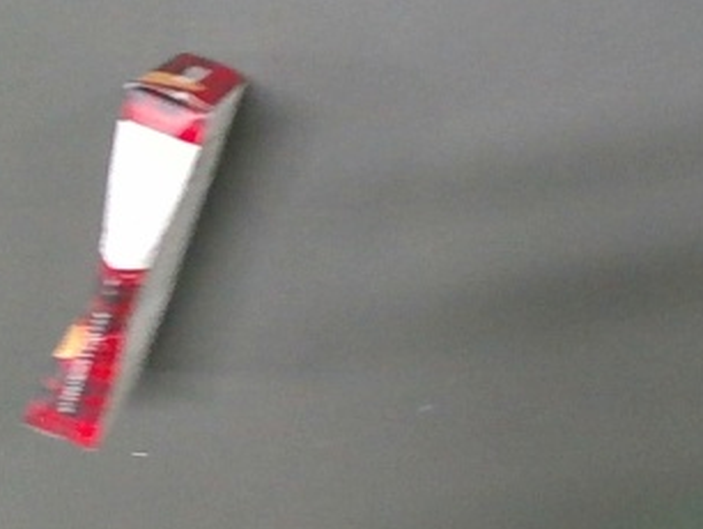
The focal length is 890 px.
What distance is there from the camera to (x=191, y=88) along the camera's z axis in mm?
480

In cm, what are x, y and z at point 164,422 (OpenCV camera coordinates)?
(-12.6, 10.8, 63.2)

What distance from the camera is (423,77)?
1.745 ft

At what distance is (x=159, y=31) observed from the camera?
54.1 centimetres

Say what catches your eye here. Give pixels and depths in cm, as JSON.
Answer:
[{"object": "red cookie box", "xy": [138, 254], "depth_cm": 48.0}]

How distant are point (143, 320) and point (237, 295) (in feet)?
0.229

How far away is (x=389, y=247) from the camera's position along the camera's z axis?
57.1 centimetres

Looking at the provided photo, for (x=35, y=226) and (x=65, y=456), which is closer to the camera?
(x=35, y=226)

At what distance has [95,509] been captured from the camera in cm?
66.2

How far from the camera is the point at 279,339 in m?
0.601

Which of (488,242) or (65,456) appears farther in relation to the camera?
(65,456)

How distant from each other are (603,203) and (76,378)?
1.065 feet

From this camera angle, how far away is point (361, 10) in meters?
0.523

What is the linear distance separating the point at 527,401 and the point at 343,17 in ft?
0.910

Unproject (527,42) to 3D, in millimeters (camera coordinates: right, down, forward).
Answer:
(104, -131, 517)

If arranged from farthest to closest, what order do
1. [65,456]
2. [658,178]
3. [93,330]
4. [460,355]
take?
1. [65,456]
2. [460,355]
3. [658,178]
4. [93,330]

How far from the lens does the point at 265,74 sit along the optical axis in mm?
542

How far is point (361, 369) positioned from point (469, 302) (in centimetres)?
8.7
